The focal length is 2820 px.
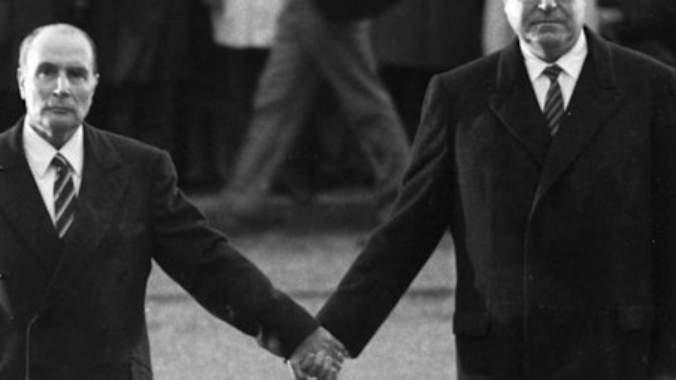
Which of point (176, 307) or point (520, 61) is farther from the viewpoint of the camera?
point (176, 307)

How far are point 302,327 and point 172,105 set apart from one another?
6.49 meters

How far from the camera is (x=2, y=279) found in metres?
6.82

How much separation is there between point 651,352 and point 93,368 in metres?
1.38

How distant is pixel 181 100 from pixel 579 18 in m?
6.85

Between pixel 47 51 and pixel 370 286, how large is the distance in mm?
1060

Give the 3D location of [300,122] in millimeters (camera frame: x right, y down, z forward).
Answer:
(-172, -310, 13005)

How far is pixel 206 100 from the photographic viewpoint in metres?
13.7

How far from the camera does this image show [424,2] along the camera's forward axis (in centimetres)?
1375

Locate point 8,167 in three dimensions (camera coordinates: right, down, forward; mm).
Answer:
(-810, -55, 6926)

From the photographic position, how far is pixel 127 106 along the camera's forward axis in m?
13.6

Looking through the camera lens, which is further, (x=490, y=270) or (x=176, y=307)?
(x=176, y=307)

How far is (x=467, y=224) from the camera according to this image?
7026 mm

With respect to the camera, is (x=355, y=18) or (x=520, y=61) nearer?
(x=520, y=61)

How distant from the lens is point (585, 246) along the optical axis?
6906 millimetres

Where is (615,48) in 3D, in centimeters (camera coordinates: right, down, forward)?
(70, -36, 710)

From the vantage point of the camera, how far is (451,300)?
11.5 metres

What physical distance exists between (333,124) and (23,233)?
6.81 m

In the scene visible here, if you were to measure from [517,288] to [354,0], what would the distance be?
573 centimetres

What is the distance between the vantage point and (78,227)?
6.87 meters

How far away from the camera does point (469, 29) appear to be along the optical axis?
1376 centimetres
